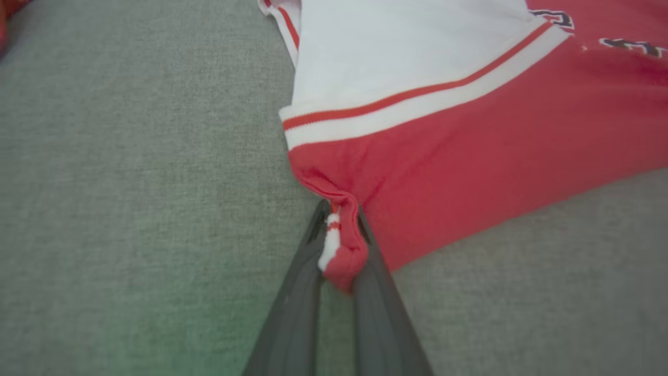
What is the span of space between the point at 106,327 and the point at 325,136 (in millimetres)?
104

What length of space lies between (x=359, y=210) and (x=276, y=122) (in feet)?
0.185

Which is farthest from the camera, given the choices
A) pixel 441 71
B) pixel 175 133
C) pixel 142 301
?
pixel 441 71

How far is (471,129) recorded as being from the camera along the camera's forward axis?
0.115 meters

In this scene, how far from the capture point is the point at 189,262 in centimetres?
9.1

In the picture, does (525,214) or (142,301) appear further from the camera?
(525,214)

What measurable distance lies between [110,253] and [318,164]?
0.083 m

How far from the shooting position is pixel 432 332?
93 millimetres

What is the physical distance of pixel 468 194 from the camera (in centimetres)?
10.7

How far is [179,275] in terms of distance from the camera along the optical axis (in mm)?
89

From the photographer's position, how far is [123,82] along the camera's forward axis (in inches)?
4.49

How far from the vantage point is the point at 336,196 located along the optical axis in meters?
0.092

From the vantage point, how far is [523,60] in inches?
5.21

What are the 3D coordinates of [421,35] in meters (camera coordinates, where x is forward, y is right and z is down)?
(0.133, 0.047, -0.089)

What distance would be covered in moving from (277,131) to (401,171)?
0.056 meters

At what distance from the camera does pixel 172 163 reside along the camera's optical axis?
0.102 m

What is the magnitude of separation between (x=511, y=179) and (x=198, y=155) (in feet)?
0.446

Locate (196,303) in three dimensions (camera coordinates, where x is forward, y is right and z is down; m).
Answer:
(0.087, -0.048, 0.036)

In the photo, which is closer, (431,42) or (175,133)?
(175,133)

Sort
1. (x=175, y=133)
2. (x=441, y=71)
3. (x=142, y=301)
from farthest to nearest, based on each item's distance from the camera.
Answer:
(x=441, y=71) > (x=175, y=133) > (x=142, y=301)

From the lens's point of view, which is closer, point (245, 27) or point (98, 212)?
point (98, 212)

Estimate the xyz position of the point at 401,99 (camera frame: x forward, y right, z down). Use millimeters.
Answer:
(117, 31, -47)
